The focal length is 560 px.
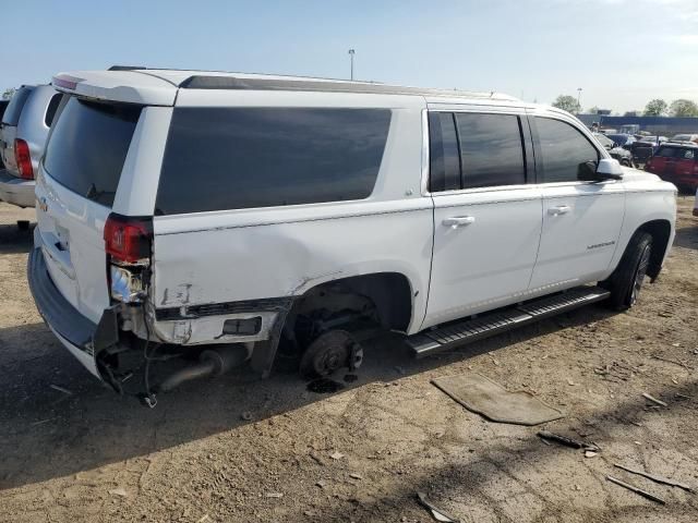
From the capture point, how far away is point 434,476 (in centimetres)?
297

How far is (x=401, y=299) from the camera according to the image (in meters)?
3.81

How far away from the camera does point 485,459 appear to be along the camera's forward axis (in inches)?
124

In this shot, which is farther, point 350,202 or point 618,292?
point 618,292

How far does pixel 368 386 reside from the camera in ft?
12.9

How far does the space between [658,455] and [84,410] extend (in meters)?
3.48

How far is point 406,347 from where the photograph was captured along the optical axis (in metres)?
3.98

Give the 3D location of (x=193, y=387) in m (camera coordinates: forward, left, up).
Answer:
(3.79, 1.06, -0.86)

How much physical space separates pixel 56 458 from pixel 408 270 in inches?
90.3

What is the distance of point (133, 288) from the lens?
272cm

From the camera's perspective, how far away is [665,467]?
10.4ft

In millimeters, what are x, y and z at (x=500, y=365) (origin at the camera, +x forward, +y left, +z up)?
(4375, -1190, -821)

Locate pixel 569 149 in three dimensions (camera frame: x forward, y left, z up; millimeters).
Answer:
(4723, -1878, 951)

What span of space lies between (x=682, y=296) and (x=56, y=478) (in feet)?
21.0

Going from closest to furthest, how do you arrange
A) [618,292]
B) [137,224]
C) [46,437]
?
[137,224]
[46,437]
[618,292]

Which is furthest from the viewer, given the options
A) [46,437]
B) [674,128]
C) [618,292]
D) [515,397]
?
[674,128]

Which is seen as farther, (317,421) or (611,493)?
(317,421)

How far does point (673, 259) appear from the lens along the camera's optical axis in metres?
8.29

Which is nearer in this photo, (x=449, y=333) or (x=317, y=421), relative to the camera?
(x=317, y=421)

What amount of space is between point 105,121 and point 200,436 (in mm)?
1843

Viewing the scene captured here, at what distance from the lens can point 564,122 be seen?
4707 millimetres

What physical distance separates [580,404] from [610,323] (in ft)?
6.09

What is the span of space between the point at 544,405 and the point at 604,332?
173cm
